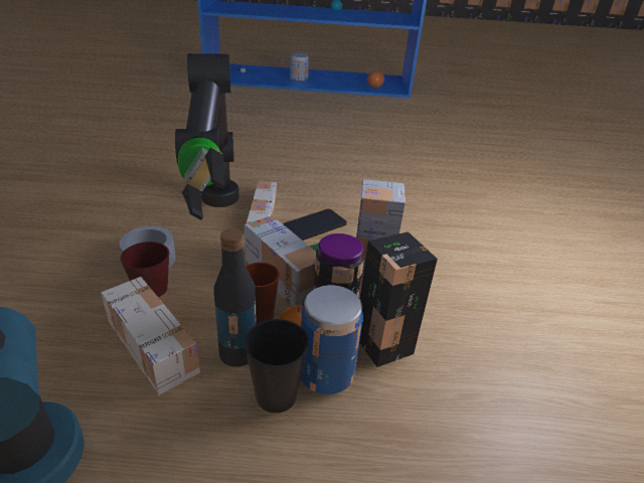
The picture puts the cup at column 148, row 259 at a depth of 89.1 cm.
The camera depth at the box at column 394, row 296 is 69.1 cm.
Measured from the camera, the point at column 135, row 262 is 87.8 cm away.
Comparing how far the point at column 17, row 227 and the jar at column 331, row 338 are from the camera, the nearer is the jar at column 331, row 338.
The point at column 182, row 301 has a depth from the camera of 87.0 cm.
